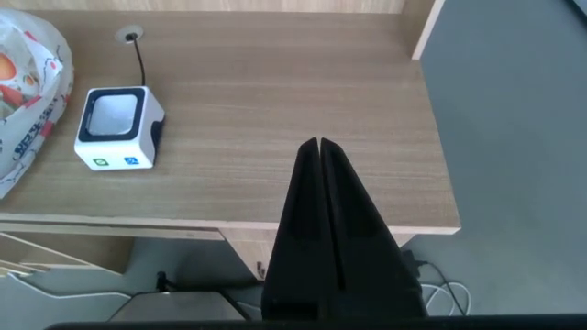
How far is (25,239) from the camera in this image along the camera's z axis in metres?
0.689

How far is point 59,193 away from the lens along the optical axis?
43.3 centimetres

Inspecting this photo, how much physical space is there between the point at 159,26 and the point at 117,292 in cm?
88.6

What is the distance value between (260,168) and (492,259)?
1.093 metres

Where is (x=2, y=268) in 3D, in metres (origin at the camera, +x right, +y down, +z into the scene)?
(-0.948, 0.340, 0.965)

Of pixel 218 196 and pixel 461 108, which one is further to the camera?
pixel 461 108

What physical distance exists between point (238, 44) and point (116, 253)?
0.846 metres

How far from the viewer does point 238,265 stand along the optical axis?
105.7cm

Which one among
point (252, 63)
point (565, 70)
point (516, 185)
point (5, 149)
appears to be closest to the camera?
point (5, 149)

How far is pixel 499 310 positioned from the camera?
1035mm

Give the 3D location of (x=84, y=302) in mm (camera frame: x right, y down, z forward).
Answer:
(-706, 469, 1001)

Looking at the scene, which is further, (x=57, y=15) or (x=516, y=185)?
(x=516, y=185)

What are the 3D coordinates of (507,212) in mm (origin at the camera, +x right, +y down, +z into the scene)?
(870, 197, 1204)

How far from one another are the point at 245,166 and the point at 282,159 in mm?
59

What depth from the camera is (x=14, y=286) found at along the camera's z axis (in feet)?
3.390

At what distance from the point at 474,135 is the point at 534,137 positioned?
0.901 ft

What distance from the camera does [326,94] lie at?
53.0cm

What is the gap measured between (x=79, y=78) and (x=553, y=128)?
1840 millimetres

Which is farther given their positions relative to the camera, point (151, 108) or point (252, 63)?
point (252, 63)

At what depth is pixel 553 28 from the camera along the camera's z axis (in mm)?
1775

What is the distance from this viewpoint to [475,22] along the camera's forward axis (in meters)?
1.769

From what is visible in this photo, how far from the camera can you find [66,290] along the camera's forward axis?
1021 mm

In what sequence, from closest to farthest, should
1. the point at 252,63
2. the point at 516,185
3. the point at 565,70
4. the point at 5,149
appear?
1. the point at 5,149
2. the point at 252,63
3. the point at 516,185
4. the point at 565,70
